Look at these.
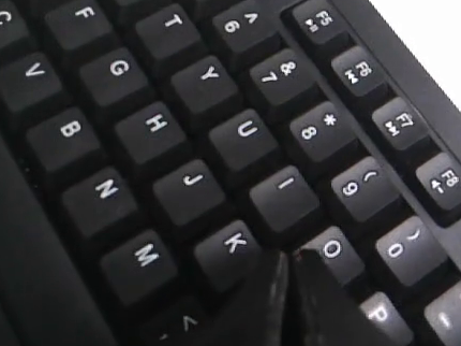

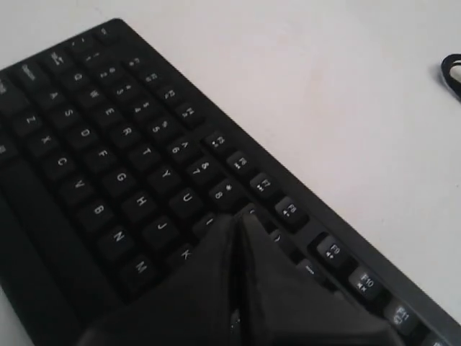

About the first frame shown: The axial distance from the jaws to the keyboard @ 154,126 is 3.1cm.
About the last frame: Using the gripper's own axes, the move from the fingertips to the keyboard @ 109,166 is 6.7cm to the left, 0.1cm up and 8.1cm forward.
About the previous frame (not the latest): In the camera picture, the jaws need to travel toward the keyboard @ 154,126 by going up.
